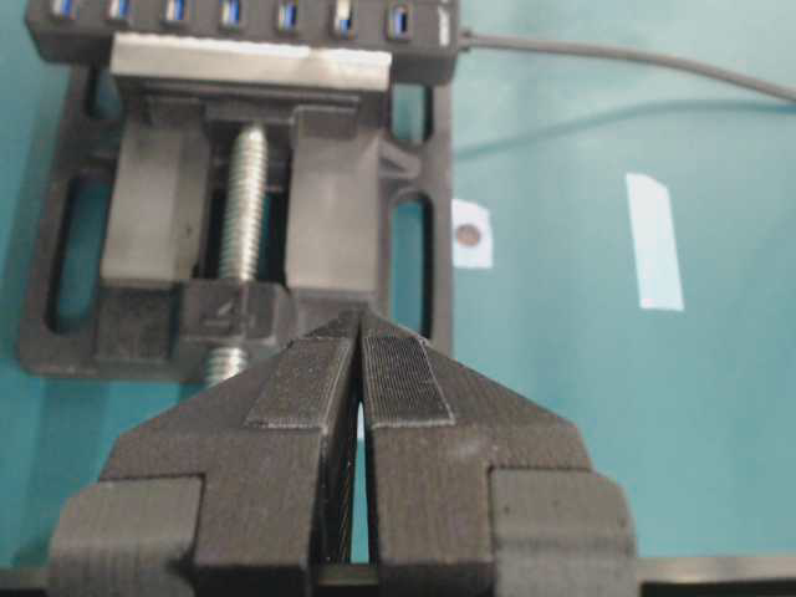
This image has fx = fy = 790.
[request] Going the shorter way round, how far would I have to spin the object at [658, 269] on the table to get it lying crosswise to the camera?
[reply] 90°.
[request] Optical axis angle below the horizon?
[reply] 68°.
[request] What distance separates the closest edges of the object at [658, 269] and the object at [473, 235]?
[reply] 6 centimeters.
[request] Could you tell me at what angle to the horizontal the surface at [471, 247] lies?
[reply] 1°.
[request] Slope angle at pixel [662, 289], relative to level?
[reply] 0°.
